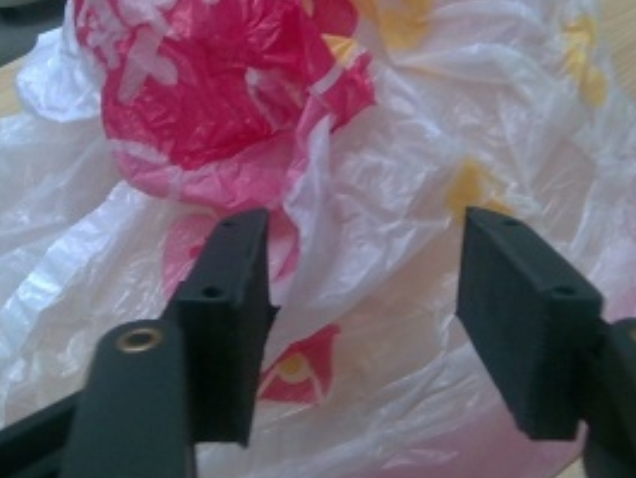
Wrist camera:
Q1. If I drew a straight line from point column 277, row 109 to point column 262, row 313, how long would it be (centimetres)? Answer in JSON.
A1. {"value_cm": 6.1}

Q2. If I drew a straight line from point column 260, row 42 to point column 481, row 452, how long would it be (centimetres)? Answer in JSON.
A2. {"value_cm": 11.9}

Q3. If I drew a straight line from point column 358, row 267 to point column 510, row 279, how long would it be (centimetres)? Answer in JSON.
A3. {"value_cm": 3.7}

